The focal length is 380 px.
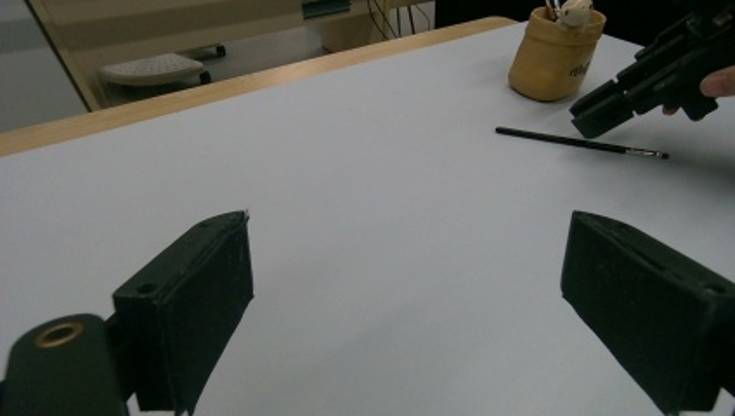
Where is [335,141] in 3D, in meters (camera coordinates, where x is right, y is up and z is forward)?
(-0.031, 0.061, 0.350)

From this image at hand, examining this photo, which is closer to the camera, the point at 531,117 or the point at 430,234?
the point at 430,234

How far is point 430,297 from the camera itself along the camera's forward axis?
22.7 cm

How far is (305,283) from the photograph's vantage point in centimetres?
23.5

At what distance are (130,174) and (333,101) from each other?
0.207m

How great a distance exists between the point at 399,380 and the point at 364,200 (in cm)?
13.9

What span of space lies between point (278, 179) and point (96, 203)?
13.9cm

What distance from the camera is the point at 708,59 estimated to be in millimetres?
254

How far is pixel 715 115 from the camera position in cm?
38.6

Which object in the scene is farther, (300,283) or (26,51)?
(26,51)

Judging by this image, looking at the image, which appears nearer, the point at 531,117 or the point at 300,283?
the point at 300,283

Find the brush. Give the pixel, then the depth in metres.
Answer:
(581, 143), 0.342 metres

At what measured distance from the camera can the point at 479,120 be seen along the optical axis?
378 mm

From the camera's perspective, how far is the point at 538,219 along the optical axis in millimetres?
275

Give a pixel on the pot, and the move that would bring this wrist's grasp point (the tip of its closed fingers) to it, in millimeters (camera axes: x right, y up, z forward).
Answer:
(555,52), offset (178, 162, 261)

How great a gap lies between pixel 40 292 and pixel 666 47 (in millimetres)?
475

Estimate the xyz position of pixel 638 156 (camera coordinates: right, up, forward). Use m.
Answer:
(0.241, 0.045, 0.333)

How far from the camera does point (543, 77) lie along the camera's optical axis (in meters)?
0.390

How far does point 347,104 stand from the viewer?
0.402 m
